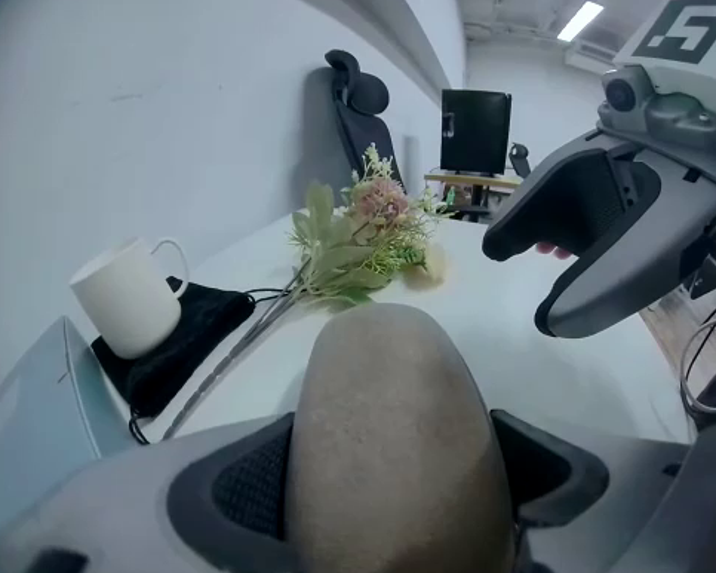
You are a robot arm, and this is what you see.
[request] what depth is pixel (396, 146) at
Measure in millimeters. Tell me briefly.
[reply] The distance between the lens and pixel (396, 146) is 1220 mm.
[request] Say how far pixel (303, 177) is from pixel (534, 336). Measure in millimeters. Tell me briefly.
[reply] Pixel (534, 336) lies at a distance from pixel (303, 177) of about 633 mm.
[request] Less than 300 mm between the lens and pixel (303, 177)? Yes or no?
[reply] No
